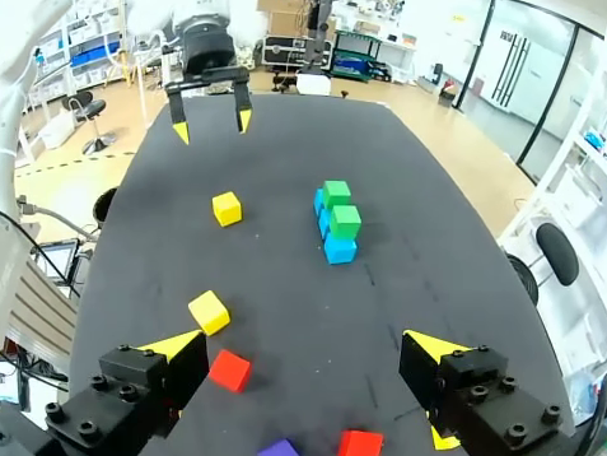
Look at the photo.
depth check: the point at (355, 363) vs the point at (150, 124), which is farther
The point at (150, 124).

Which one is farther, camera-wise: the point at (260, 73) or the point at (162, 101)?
The point at (260, 73).

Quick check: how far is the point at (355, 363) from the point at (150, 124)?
8.7 ft.

